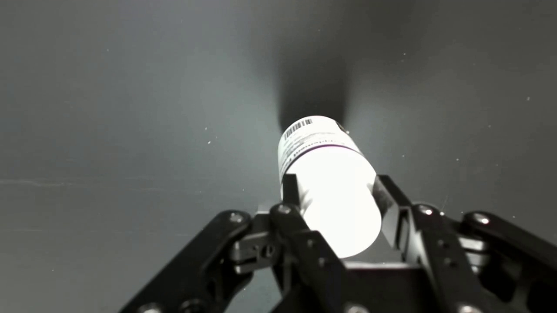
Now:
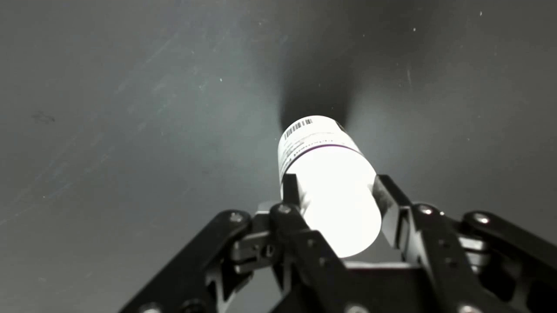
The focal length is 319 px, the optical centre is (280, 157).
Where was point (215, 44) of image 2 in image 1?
hidden
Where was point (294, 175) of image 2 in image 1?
on the gripper
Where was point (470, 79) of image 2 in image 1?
hidden
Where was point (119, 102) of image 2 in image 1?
hidden
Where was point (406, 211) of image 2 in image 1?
on the gripper
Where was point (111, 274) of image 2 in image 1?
out of view
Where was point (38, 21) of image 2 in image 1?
[109, 249]
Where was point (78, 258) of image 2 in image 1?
out of view
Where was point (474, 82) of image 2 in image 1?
hidden
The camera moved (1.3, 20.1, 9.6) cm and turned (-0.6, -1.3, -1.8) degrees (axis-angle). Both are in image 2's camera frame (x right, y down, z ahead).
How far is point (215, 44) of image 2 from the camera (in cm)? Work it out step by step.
Match in image 1: hidden, so can't triangulate
Depth ~ 25.7 cm
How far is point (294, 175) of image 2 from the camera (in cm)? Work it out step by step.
Match in image 1: it moves with the camera, so can't triangulate
Depth ~ 16.1 cm
